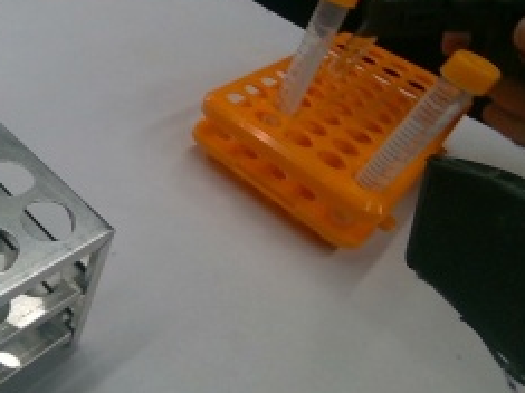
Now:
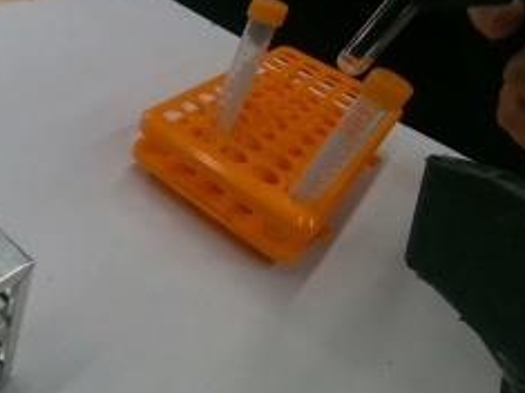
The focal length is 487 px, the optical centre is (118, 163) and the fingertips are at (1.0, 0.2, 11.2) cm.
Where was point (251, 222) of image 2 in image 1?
[313, 207]
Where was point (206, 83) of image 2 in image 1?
[269, 67]
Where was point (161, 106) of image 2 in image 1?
[224, 88]
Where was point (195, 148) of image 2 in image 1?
[259, 130]
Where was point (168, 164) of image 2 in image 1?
[229, 146]
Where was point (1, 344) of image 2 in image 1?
[72, 313]
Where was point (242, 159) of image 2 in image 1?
[306, 143]
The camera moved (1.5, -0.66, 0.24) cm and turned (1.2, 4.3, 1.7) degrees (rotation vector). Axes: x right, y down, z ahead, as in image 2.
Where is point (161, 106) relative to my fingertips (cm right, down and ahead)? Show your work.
Match in image 1: (224, 88)
Lens distortion: small
Without the rotation = (224, 88) rotated by (-1.2, -4.3, -1.7) degrees = (184, 97)
Shift in x = 184 - 161 = 23 px
Pixels from centre = 184 - 118 = 66 px
Depth = (focal length * move right - pixels from centre * move ahead) / shift = (487 * 1.5 - 66 * 0.24) / 23 = (730.5 - 15.84) / 23 = 714.66 / 23 = 31.1 cm
Right of the camera = (x - centre x) * depth / focal length = (161 - 118) * 31.1 / 487 = 2.7 cm
Down from the camera = (y - centre y) * depth / focal length = (106 - 163) * 31.1 / 487 = -3.6 cm
Offset = (right, down, depth) - fingertips = (2.7, -3.6, 31.1) - (1.0, 0.2, 11.2) = (1.7, -3.8, 19.9) cm
Between the fingers? no
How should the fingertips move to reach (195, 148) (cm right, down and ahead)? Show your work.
Match in image 1: (259, 130)
Lens distortion: small
Without the rotation = (259, 130) rotated by (-1.2, -4.3, -1.7) degrees = (219, 137)
Shift in x = 219 - 195 = 24 px
Pixels from centre = 219 - 118 = 101 px
Depth = (focal length * move right - pixels from centre * move ahead) / shift = (487 * 1.5 - 101 * 0.24) / 24 = (730.5 - 24.24) / 24 = 706.26 / 24 = 29.4 cm
Right of the camera = (x - centre x) * depth / focal length = (195 - 118) * 29.4 / 487 = 4.6 cm
Down from the camera = (y - centre y) * depth / focal length = (148 - 163) * 29.4 / 487 = -0.9 cm
Offset = (right, down, depth) - fingertips = (4.6, -0.9, 29.4) - (1.0, 0.2, 11.2) = (3.6, -1.1, 18.2) cm
Between the fingers? no
